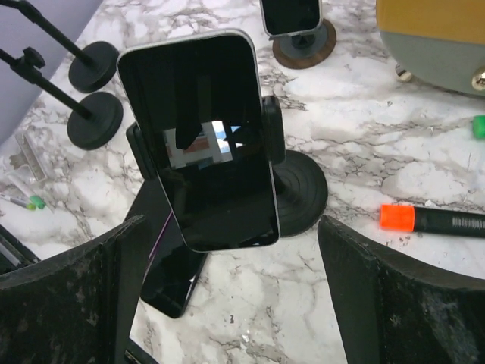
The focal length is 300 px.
Straight-line range from the fingertips to the phone stand near column 297, row 52: fourteen inches.
Along the tool axis, the pen near column 396, row 218 sits beyond the tool tip by four inches.
For the fingertips to be even with the dark phone near column 174, row 272, the arm must advance three inches.
To grasp the dark phone near column 174, row 272, the jaws have to slide left.
Measured sideways from the fingers, the position of the pen near column 396, row 218 is seven inches right.
